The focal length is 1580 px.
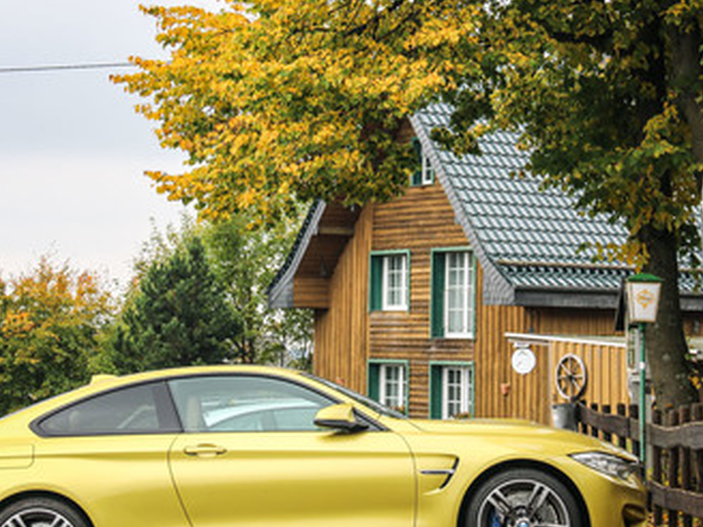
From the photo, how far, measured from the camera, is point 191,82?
20509mm

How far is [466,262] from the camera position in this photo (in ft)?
110

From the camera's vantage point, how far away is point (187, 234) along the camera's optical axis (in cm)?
7455

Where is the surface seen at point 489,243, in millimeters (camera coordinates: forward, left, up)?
(30027, -2608, 388)

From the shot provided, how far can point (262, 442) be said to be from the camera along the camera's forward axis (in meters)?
10.6

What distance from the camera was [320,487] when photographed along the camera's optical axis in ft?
34.3

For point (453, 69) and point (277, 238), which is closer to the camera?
point (453, 69)

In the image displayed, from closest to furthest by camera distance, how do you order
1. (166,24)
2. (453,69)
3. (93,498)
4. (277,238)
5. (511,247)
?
(93,498) → (453,69) → (166,24) → (511,247) → (277,238)

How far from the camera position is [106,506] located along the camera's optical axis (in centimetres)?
1035

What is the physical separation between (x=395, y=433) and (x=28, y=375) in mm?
37763

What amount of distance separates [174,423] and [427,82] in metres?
6.65

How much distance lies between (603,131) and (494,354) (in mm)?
13312

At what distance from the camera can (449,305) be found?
3383 centimetres

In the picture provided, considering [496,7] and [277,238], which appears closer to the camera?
[496,7]

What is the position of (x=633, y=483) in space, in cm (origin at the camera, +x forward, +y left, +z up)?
(1086, -190, -148)

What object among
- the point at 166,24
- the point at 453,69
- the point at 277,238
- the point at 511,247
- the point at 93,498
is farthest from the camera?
the point at 277,238

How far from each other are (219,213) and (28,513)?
9898 mm

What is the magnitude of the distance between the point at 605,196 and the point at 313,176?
360 cm

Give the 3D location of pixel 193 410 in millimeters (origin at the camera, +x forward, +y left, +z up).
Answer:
(10724, 1065, -991)

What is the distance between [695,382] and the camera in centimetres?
2164

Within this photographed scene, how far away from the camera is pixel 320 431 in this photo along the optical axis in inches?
419

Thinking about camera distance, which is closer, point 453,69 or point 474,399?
point 453,69

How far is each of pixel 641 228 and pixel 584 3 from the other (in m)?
2.97
